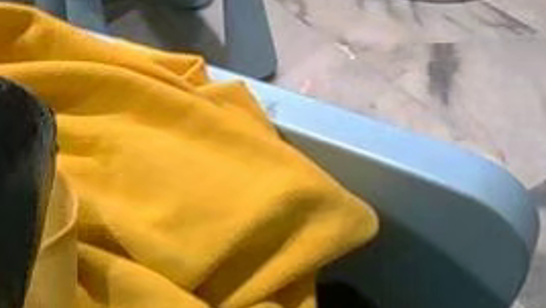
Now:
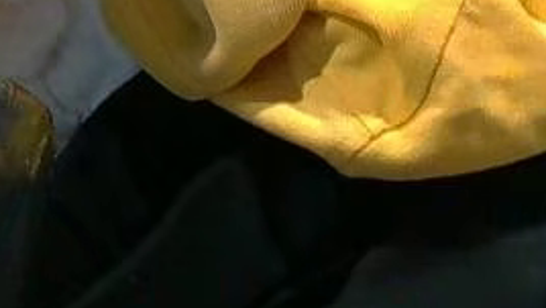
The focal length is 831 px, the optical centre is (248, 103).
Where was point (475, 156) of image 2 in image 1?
out of view
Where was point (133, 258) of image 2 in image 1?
out of view
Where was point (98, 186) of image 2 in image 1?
out of view
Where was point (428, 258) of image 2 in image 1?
out of view
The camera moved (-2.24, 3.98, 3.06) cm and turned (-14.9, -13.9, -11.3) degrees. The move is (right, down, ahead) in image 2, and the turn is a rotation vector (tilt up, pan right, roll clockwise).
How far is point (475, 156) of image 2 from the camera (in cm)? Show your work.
Match in image 1: out of view, so can't triangulate
Estimated depth ≈ 25.2 cm
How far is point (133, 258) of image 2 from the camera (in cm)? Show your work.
Match in image 1: out of view, so can't triangulate
Estimated depth ≈ 26.8 cm
